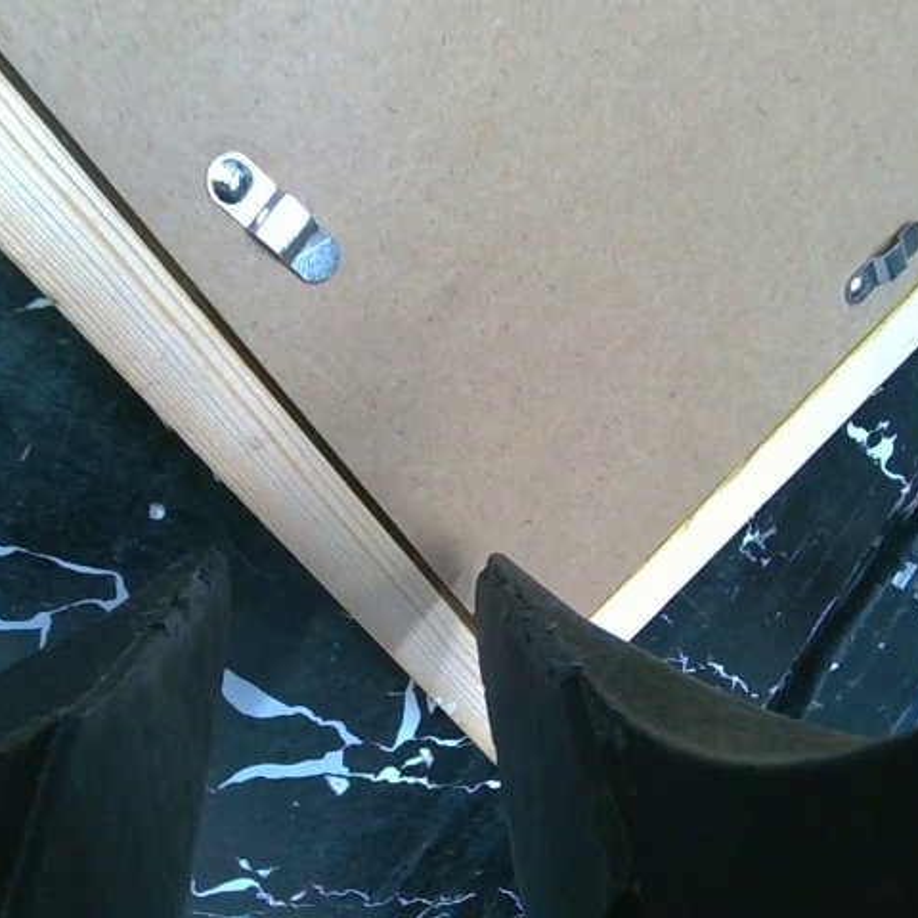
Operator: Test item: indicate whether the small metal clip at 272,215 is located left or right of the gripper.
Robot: left
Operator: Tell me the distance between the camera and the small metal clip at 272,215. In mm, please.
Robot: 126 mm
